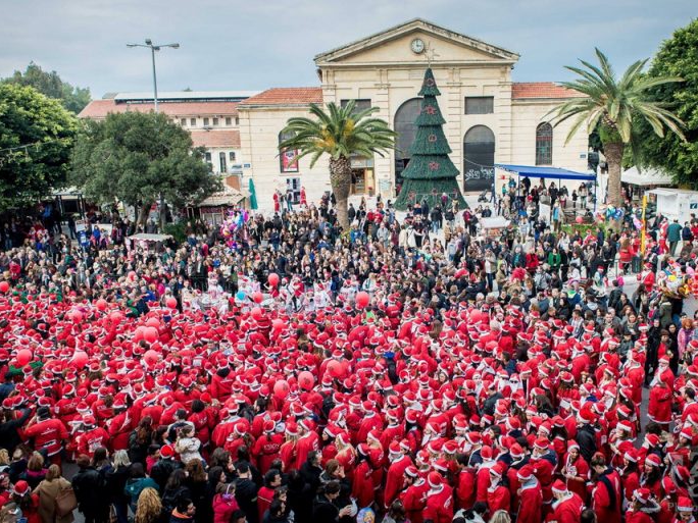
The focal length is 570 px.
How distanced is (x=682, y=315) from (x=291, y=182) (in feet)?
107

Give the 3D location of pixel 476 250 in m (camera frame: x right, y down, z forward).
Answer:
(4.84, -0.43, 21.79)

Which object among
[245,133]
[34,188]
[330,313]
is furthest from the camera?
[245,133]

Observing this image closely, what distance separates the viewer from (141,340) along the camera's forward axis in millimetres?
13279

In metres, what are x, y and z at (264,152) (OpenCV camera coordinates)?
(-6.37, -8.27, 43.54)

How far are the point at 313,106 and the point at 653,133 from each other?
1868 cm

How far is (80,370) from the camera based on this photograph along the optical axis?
1228 centimetres

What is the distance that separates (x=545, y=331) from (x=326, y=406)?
221 inches

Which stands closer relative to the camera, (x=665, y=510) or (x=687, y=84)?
(x=665, y=510)

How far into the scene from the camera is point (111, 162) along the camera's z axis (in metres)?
31.4

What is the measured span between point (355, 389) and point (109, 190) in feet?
84.6

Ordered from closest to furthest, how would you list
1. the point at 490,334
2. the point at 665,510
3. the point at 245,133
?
the point at 665,510 → the point at 490,334 → the point at 245,133

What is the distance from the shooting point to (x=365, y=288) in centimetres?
1956

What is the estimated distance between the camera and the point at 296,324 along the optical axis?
14.7 meters

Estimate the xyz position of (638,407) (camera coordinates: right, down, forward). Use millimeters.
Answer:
(5696, 2872, 11244)

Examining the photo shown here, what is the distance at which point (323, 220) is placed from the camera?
1146 inches

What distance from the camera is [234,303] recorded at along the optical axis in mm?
18823

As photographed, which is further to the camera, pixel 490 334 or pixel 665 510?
pixel 490 334

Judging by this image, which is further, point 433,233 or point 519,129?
point 519,129

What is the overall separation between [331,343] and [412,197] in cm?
2237

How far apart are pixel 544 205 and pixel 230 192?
65.1 feet

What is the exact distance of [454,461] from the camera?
7.94m

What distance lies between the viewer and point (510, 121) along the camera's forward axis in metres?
43.1
